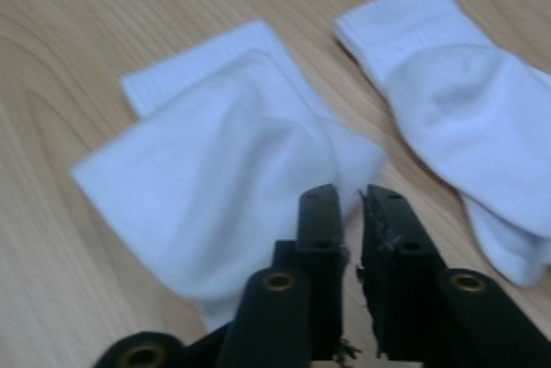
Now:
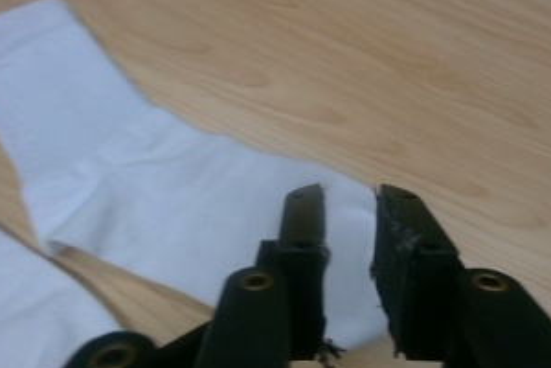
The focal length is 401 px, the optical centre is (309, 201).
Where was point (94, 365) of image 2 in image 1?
on the gripper
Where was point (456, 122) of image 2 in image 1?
out of view
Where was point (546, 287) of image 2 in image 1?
out of view
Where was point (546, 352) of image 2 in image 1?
on the gripper
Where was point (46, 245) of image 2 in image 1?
hidden
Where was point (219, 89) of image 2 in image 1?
out of view
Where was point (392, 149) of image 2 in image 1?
out of view
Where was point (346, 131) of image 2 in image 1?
out of view
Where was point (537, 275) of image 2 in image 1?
out of view
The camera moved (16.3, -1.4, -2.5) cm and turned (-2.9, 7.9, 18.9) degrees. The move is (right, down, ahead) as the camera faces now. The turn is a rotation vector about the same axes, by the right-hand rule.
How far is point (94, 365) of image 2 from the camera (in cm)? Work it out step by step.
Match in image 1: it moves with the camera, so can't triangulate
Depth ~ 5.5 cm
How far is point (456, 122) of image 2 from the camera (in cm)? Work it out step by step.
Match in image 1: out of view, so can't triangulate
Depth ~ 22.7 cm
